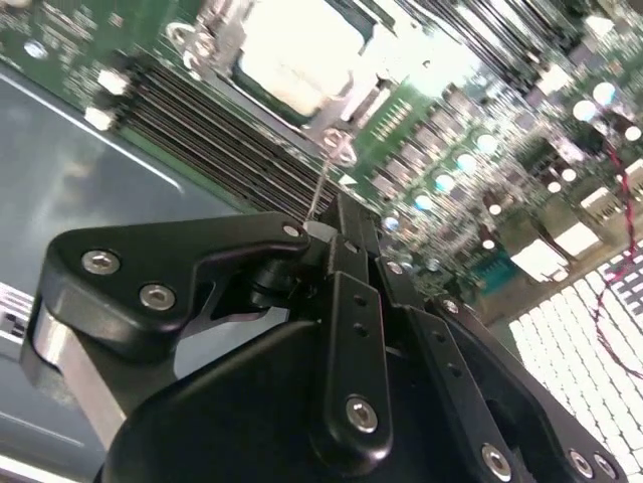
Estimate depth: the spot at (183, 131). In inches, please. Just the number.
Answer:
7.9
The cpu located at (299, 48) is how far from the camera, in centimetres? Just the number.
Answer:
16.9
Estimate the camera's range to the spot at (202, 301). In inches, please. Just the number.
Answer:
3.6
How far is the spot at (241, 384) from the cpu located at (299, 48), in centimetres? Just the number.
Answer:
14.7
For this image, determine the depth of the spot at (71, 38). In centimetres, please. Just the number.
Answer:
18.1
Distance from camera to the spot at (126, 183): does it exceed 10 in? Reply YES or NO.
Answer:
NO
